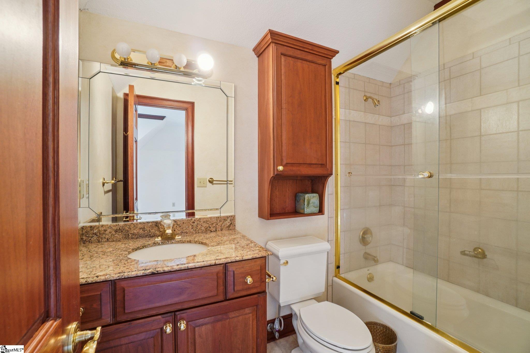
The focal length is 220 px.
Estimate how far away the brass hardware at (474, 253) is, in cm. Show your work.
Opposite edges: (459, 251), (486, 255)
Physical size ≈ 19.7 cm
Size in pixels = √((486 − 459)² + (255 − 251)²) = 27 px
Depth = focal length × physical size ÷ size in pixels = 220 × 19.7 ÷ 27 = 160.5 cm
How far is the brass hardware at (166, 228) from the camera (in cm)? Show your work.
Opposite edges: (168, 214), (168, 240)
Physical size ≈ 15.3 cm
Size in pixels = 240 − 214 = 26 px
Depth = focal length × physical size ÷ size in pixels = 220 × 15.3 ÷ 26 = 129.5 cm
